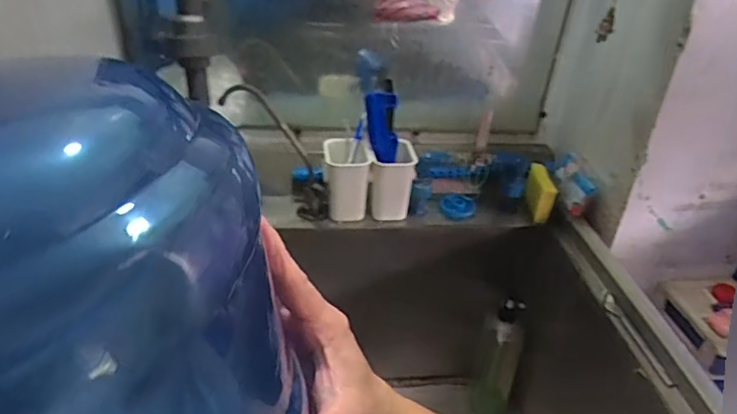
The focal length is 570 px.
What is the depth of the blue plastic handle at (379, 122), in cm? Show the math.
Edge pixels: (380, 91), (382, 162)
Real span ≈ 11.6 cm
Span in pixels = √((382 - 380)² + (162 - 91)²) = 71 px
Depth = focal length × real span / span in pixels = 570 × 11.6 / 71 = 93.1 cm
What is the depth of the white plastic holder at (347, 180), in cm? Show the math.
Edge pixels: (346, 137), (352, 221)
Real span ≈ 13.8 cm
Span in pixels = √((352 - 346)² + (221 - 137)²) = 84 px
Depth = focal length × real span / span in pixels = 570 × 13.8 / 84 = 93.6 cm
